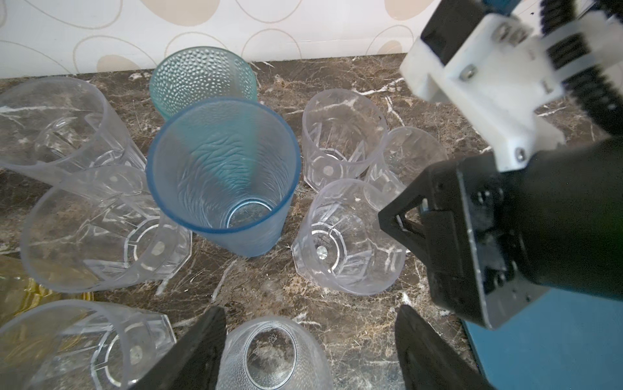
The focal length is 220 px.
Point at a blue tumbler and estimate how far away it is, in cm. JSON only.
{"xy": [224, 171], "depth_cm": 19.6}
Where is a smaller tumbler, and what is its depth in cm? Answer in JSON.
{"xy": [202, 72], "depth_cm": 20.0}
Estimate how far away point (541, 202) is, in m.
0.083
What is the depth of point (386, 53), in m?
0.413
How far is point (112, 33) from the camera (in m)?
0.284
